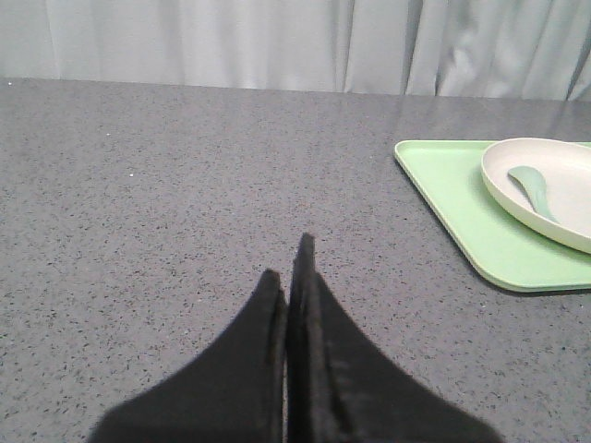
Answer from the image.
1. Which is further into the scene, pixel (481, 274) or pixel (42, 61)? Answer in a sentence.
From the camera's viewpoint, the farther of pixel (481, 274) and pixel (42, 61) is pixel (42, 61).
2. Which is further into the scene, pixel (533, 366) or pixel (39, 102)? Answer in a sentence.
From the camera's viewpoint, the farther of pixel (533, 366) and pixel (39, 102) is pixel (39, 102).
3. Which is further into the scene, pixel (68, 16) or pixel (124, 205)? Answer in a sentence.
From the camera's viewpoint, the farther of pixel (68, 16) and pixel (124, 205) is pixel (68, 16).
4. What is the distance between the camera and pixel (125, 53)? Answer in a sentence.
Along the camera's viewing axis, pixel (125, 53) is 670 mm out.
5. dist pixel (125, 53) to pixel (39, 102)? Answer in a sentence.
The Euclidean distance from pixel (125, 53) to pixel (39, 102) measures 141 mm.
